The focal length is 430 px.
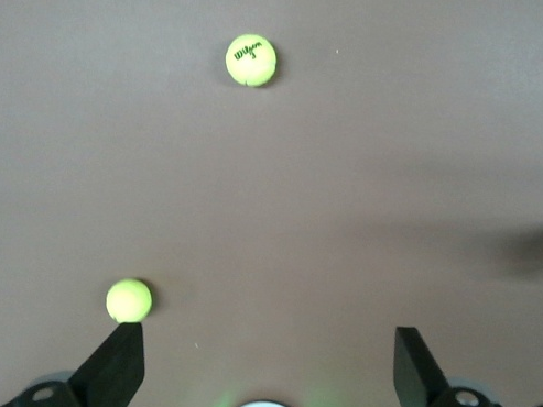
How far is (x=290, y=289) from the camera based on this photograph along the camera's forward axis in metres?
0.706

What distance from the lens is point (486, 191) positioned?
25.13 inches

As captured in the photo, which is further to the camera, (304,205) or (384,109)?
(304,205)

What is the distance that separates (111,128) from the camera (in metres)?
0.664

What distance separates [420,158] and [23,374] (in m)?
0.778

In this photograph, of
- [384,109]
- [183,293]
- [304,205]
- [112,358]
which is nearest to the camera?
[112,358]

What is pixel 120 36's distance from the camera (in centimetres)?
62.9

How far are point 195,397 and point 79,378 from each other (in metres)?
0.721

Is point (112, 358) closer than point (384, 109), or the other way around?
point (112, 358)

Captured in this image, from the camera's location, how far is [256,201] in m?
0.674

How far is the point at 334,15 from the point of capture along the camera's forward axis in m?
0.595

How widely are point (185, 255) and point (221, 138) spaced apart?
202 mm

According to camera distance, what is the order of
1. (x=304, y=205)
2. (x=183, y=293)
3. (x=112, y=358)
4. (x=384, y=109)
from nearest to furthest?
1. (x=112, y=358)
2. (x=384, y=109)
3. (x=304, y=205)
4. (x=183, y=293)

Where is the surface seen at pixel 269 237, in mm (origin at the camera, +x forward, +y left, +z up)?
(686, 3, -53)

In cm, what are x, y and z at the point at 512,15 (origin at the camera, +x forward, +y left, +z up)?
(57.4, -34.2, 26.6)

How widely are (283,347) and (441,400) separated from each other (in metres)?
0.654

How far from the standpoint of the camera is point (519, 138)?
2.015 feet

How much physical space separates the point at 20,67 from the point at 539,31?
764 mm

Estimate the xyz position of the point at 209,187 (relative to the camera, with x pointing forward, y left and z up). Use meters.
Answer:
(0.674, 0.095, 0.025)

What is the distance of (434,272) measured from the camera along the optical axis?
2.221 ft

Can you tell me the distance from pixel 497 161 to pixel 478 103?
9.3 centimetres

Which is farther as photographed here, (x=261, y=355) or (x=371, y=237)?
(x=261, y=355)

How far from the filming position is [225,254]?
700 millimetres
